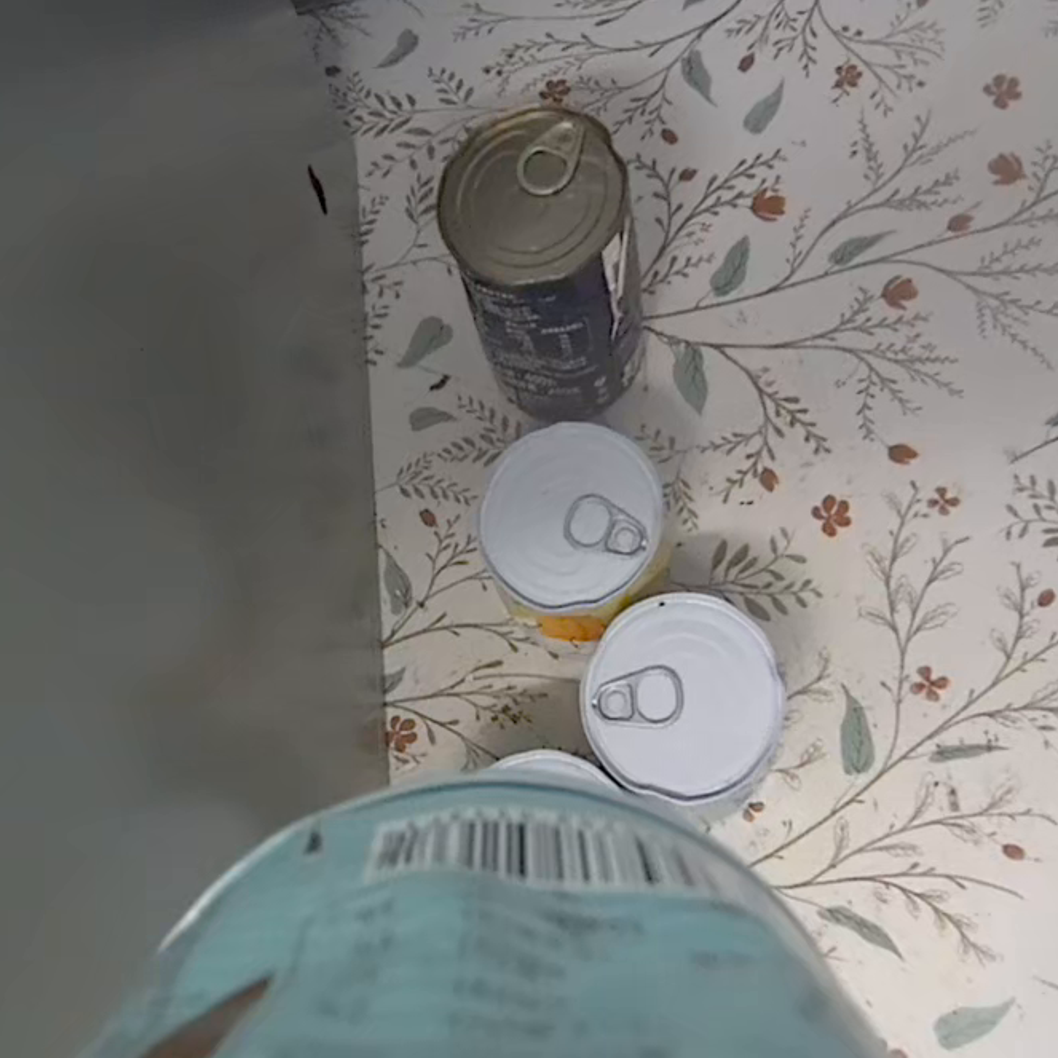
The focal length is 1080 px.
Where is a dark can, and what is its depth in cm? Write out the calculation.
Location: (529, 184)
Edge pixels: (459, 270), (627, 258)
Size in pixels = sqrt((627 - 459)^2 + (270 - 258)^2) = 168 px
True size ≈ 6.4 cm
Depth = focal length * true size / size in pixels = 1080 * 6.4 / 168 = 41.1 cm
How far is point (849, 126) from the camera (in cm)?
51.4
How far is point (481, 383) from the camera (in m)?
0.52
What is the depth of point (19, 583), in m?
0.22
